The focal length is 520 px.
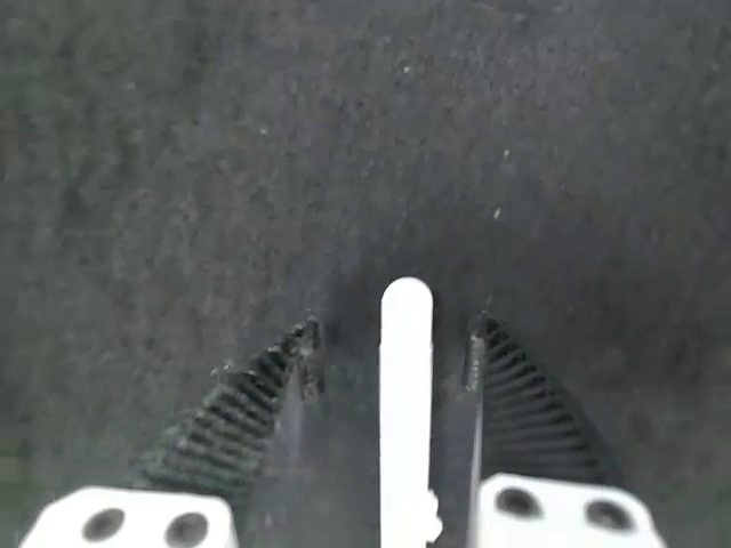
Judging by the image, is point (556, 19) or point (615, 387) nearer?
point (556, 19)

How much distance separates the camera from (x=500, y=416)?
9.6 centimetres

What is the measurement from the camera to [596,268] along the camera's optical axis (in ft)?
0.413

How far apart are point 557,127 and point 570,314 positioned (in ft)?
0.152

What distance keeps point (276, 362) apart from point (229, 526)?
4.0 centimetres

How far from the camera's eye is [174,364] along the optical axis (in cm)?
13.4

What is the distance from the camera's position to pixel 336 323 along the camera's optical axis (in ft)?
0.428

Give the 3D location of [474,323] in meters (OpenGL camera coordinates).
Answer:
(0.028, -0.013, -0.124)

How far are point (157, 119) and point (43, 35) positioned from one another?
27 mm

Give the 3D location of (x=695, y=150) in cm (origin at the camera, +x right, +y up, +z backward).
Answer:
(7.5, 2.6, -11.6)

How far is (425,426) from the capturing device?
0.442 ft

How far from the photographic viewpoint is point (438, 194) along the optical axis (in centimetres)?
12.0

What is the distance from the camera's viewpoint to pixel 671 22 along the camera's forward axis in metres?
0.106

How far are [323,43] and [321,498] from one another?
0.120m

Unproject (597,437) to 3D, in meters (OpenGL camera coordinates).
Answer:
(0.041, -0.029, -0.090)

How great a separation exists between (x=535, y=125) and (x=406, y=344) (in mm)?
58

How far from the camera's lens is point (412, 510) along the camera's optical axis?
143mm

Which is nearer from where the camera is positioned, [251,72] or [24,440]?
[251,72]

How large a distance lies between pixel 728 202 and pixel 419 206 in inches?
2.81

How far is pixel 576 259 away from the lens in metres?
0.125

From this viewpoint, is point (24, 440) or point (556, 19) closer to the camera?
point (556, 19)
